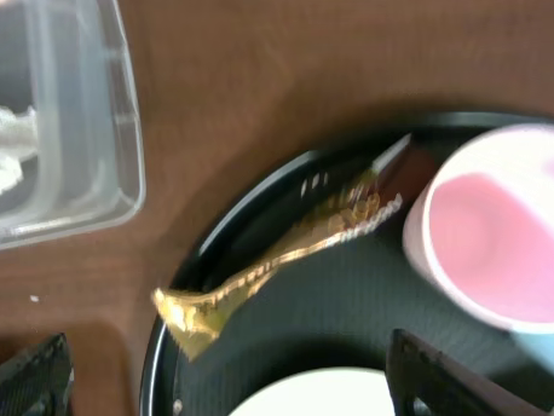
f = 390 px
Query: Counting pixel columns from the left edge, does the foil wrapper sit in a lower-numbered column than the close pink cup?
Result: yes
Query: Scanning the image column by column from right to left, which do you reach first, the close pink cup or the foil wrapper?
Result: the close pink cup
